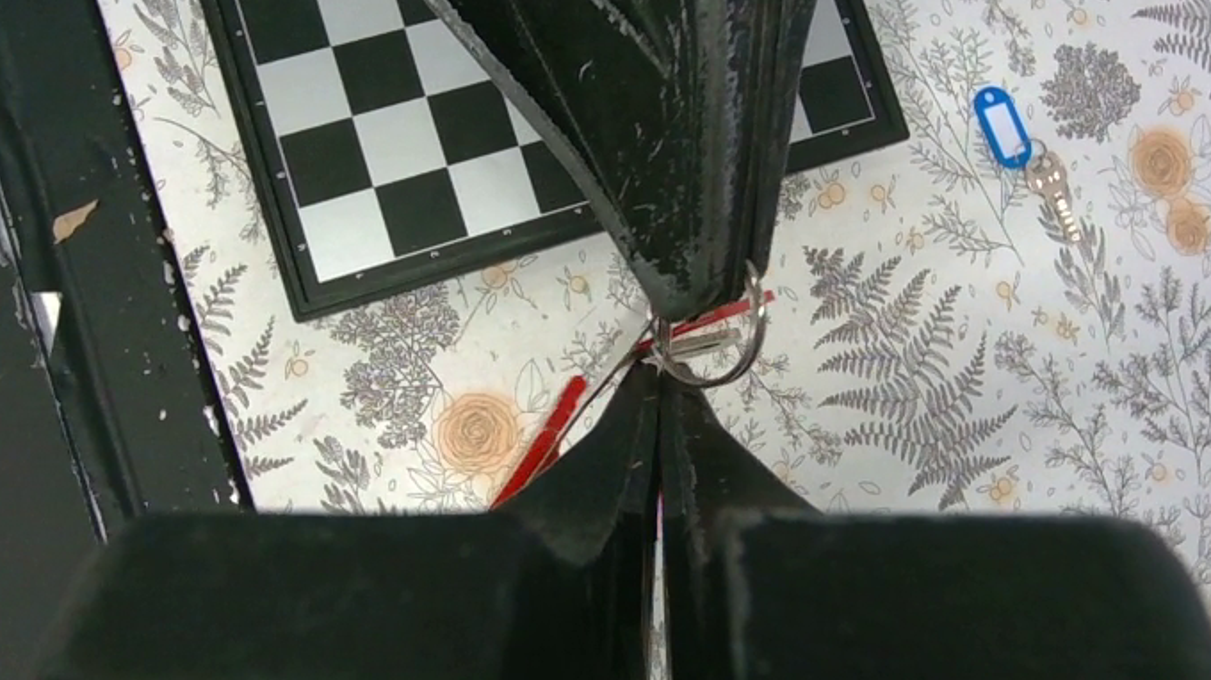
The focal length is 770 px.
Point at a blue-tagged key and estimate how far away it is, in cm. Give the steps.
Pixel: (1007, 134)
Opposite edges: (984, 86), (1019, 169)
Size in pixels = sqrt((1019 - 984)**2 + (169 - 86)**2) = 90 px
Actual size ~ 5.1 cm
Depth = focal length * actual size / size in pixels = 770 * 5.1 / 90 = 43.6 cm
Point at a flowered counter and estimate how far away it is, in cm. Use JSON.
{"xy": [1149, 437], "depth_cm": 42.8}
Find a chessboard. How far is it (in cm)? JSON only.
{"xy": [401, 114], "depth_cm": 36.7}
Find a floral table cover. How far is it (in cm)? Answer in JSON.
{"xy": [1149, 383], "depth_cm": 43.1}
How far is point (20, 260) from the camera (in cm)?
35.5
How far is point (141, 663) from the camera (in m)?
0.03
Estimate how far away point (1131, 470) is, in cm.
42.5
